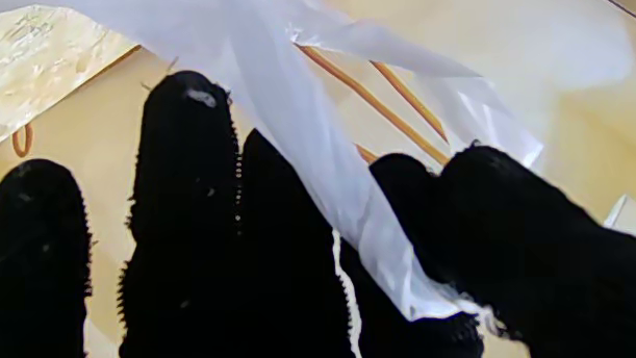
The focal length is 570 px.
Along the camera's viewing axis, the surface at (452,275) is 89 millimetres out.
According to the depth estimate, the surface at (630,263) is 63 millimetres from the camera.
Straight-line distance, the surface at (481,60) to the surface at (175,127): 511 millimetres.
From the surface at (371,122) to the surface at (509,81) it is 145 millimetres.
